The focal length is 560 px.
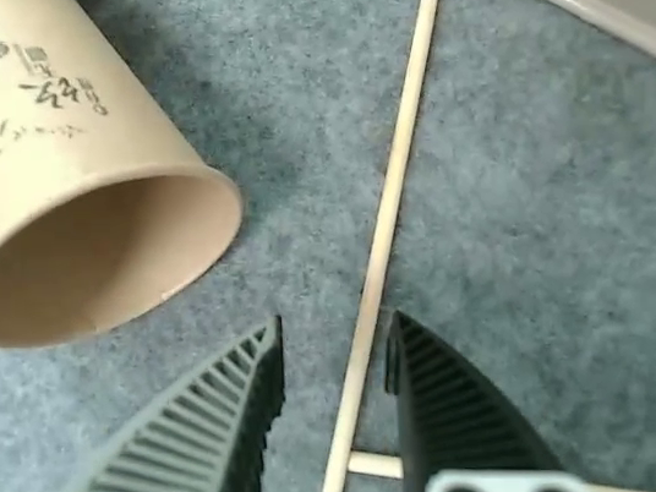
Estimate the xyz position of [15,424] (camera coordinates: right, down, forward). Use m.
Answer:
(-0.086, 0.049, 0.155)

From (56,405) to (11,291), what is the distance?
0.041 m

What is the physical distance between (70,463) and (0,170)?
0.292ft

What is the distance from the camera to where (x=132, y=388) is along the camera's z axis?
15.4 centimetres

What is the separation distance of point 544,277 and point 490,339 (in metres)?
0.022

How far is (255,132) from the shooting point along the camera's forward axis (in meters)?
0.157

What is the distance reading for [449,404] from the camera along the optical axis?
3.79 inches

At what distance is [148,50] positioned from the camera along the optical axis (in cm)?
16.3

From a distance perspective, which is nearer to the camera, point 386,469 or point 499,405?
point 499,405

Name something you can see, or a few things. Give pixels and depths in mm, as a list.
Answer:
- paper cup [77,240]: 150 mm
- wooden chopstick [388,227]: 150 mm

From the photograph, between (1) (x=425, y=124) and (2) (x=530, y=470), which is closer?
(2) (x=530, y=470)

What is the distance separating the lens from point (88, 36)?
0.427 ft

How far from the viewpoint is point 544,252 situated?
0.150 m

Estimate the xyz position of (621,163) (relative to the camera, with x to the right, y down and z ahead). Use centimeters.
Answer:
(7.9, -2.2, 15.0)

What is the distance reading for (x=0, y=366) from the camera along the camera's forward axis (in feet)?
0.512

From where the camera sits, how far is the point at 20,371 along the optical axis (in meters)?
0.156

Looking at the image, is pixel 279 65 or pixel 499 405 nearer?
pixel 499 405

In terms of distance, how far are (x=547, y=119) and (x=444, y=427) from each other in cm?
9.7
